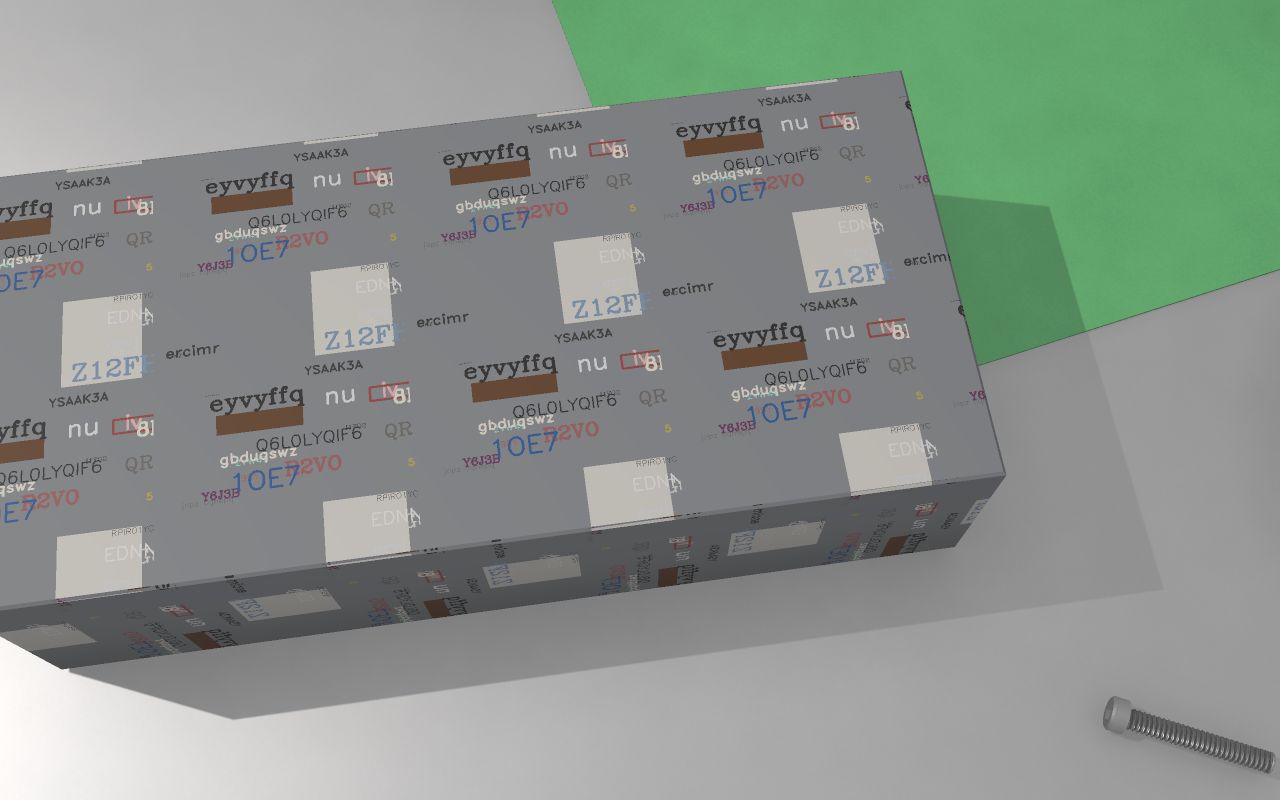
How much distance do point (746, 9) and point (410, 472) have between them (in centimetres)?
21.7

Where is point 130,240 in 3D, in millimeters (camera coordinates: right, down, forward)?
(-132, -41, 358)

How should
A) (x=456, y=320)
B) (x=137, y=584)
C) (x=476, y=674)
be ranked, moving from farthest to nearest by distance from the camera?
(x=476, y=674)
(x=456, y=320)
(x=137, y=584)

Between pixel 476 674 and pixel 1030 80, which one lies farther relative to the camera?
pixel 1030 80

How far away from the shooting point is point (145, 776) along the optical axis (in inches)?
14.40

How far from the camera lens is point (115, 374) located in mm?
343

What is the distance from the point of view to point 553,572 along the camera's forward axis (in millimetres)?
355

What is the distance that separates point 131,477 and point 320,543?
5.0cm

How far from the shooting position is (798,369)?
1.126 feet

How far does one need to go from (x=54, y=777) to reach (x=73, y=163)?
0.632 feet

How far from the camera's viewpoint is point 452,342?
0.346 m

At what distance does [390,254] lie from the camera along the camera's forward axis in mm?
356

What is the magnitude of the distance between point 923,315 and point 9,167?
29.3cm

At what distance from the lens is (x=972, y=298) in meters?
0.420

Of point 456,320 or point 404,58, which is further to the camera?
point 404,58

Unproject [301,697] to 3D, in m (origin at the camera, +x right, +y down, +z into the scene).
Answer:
(-0.092, 0.081, 0.374)

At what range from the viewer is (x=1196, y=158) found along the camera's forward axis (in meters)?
0.439
